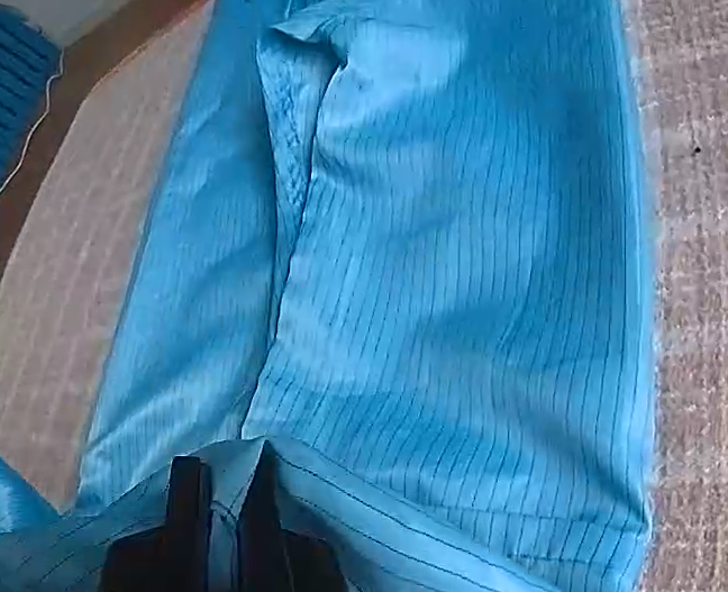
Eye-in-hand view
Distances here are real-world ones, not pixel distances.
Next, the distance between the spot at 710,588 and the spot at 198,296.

11.1 inches

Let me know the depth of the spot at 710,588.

6.5 inches

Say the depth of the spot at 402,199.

11.5 inches

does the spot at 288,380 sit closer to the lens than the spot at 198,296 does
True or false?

true

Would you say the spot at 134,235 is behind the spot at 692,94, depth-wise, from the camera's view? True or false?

true

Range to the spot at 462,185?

10.8 inches

